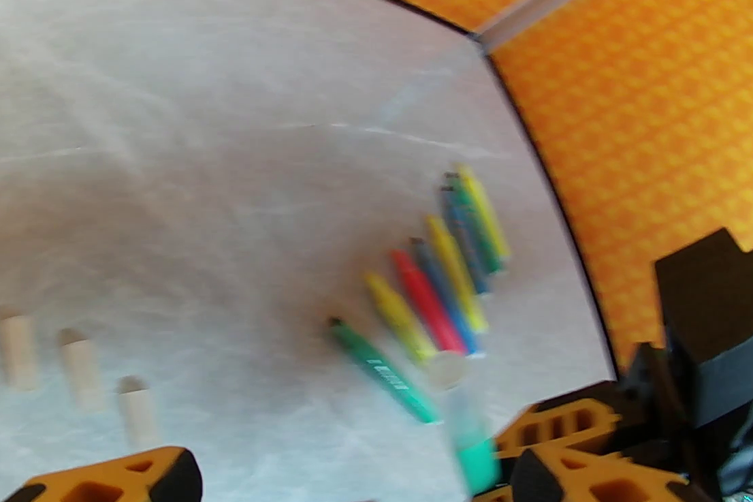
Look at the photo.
Input: In the camera's view, which direction should the gripper travel to reach the loose caps, right or left?
Output: Left
Input: As the wrist camera sees it, which direction, right or left, takes the gripper away from contact with the loose caps?
Output: Right
